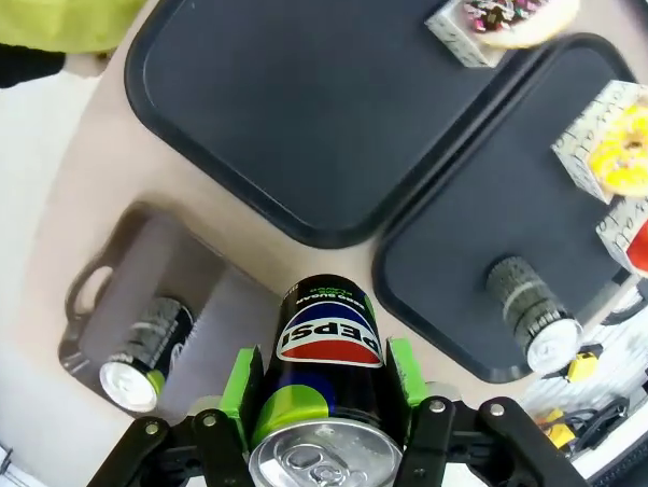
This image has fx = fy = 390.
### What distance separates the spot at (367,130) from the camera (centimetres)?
Approx. 31 centimetres.

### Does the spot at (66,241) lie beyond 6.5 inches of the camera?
Yes.

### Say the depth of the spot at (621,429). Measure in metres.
Approx. 0.66 metres.

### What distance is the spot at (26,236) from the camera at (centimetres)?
Approx. 126 centimetres.

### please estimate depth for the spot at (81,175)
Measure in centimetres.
Approx. 32 centimetres.

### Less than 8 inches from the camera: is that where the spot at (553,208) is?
No.

